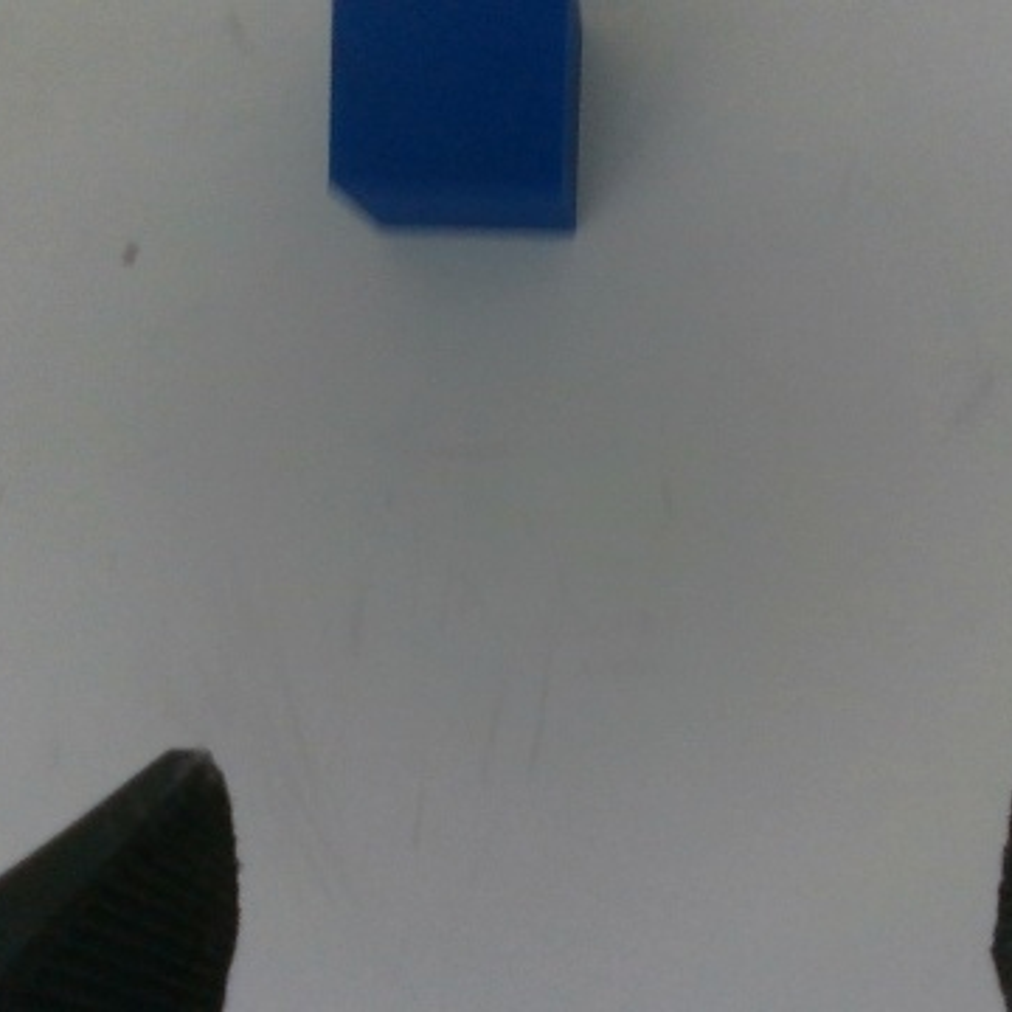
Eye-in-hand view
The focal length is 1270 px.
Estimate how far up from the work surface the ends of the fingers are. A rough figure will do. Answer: ~20 cm.
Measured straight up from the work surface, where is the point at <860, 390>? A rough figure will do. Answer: ~0 cm.
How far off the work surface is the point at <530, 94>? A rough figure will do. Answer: ~6 cm.
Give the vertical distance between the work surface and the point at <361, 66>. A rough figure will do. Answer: ~6 cm.
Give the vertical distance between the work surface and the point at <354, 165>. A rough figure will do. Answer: ~6 cm.
